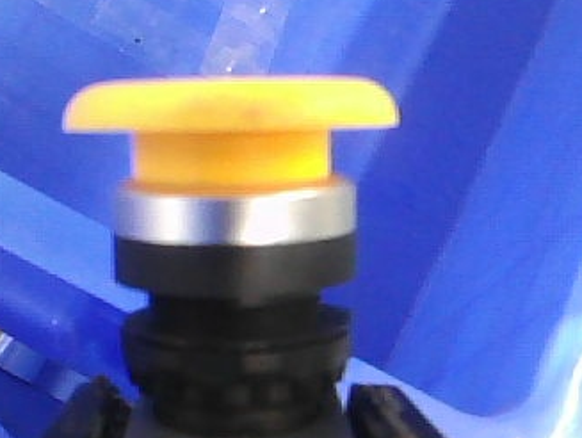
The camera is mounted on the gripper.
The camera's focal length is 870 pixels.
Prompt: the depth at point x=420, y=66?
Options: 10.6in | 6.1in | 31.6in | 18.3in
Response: 18.3in

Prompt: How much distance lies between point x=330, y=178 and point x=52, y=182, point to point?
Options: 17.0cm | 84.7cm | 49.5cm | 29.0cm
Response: 29.0cm

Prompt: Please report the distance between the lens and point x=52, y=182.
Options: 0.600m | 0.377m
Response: 0.377m

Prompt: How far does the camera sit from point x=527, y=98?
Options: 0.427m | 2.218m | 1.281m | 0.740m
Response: 0.427m

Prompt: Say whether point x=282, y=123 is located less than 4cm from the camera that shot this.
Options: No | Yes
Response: No

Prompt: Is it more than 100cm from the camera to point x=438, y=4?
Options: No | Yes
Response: No

